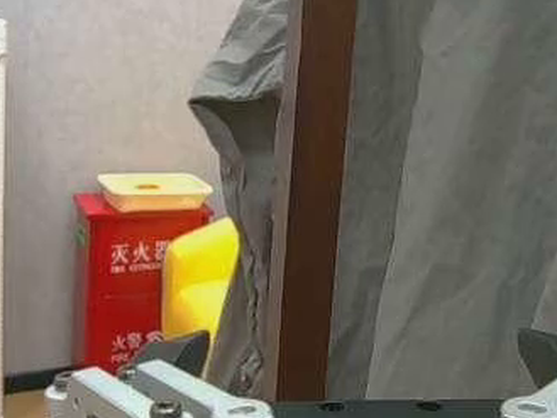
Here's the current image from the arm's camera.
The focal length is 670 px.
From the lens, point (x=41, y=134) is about 190.2 centimetres away.
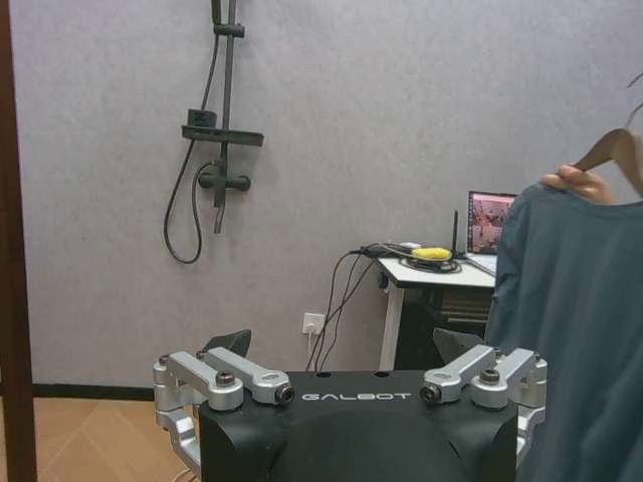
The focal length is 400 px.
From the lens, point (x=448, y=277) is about 118.1 centimetres away.
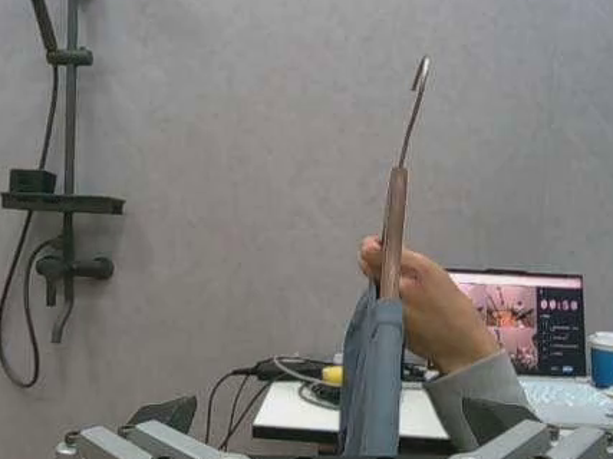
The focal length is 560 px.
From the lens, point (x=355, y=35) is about 143.8 centimetres away.
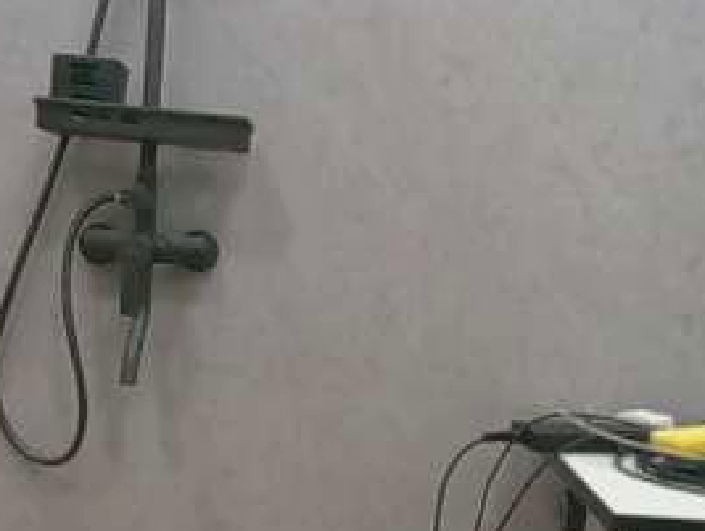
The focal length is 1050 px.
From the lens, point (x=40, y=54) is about 151.8 centimetres away.
